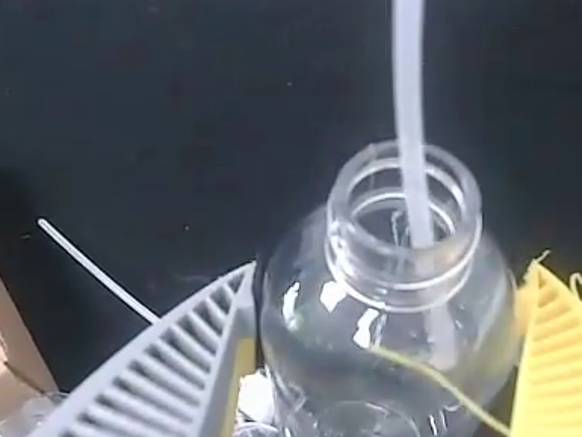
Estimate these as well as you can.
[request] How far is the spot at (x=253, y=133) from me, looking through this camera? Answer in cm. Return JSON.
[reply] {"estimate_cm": 36.9}
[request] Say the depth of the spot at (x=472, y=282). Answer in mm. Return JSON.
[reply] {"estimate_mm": 112}
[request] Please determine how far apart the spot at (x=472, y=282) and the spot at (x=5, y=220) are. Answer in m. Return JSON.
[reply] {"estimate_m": 0.303}
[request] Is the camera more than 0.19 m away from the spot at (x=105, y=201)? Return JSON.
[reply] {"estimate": true}
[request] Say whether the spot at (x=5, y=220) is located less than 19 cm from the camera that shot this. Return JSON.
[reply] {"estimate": false}
